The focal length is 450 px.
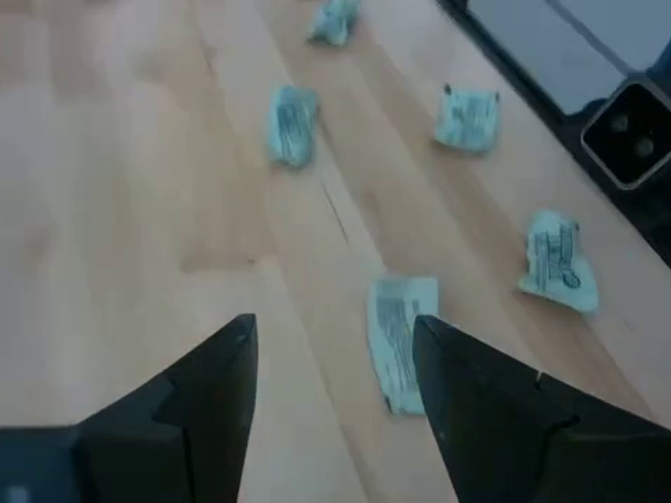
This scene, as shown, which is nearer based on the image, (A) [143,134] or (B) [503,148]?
(A) [143,134]

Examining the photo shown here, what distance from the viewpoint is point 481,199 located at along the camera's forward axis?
241 millimetres

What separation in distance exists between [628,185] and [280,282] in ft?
0.611

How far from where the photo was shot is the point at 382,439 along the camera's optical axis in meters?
0.165

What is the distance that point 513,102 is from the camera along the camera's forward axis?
0.292m

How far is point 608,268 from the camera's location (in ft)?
0.752

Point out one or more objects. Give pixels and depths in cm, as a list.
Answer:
- packet (400, 355): 18.2 cm

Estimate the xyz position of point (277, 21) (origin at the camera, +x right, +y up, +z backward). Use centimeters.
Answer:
(-3.9, 15.4, -30.1)

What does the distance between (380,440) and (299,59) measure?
22.6 centimetres

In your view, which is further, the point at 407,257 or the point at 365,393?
the point at 407,257

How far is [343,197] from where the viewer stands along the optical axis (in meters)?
0.226

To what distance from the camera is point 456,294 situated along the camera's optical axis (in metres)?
0.206

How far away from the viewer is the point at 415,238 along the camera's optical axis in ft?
0.720

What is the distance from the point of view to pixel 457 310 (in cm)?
20.1

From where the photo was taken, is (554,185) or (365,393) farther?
(554,185)

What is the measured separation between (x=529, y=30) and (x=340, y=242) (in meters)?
0.252

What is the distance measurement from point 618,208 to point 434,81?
128 millimetres

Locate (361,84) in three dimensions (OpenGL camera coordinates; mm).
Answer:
(15, 102, -278)
